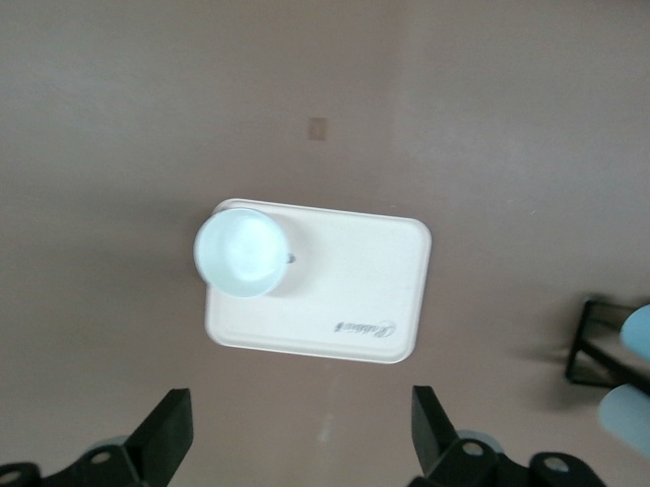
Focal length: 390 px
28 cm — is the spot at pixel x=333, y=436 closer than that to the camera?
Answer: No
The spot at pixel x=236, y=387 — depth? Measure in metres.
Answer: Around 0.604 m
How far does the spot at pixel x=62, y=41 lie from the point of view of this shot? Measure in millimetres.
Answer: Around 510 mm
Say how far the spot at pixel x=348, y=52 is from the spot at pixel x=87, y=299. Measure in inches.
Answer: Around 20.1 in
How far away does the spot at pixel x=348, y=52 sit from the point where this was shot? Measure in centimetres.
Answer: Around 51.3 cm
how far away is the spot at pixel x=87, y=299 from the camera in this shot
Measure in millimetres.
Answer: Around 577 mm
